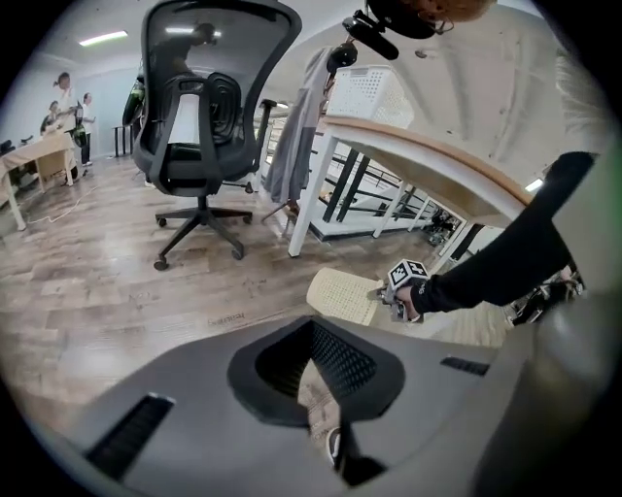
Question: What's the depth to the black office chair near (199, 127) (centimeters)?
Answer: Maybe 31.1 centimeters.

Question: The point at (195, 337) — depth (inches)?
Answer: Close to 15.1 inches.

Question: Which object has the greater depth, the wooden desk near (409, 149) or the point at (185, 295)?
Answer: the point at (185, 295)

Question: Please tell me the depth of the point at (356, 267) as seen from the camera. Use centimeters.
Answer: About 105.0 centimeters.

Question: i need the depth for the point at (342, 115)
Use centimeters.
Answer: It's 41.8 centimeters away.

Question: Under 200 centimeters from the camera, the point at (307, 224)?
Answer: yes

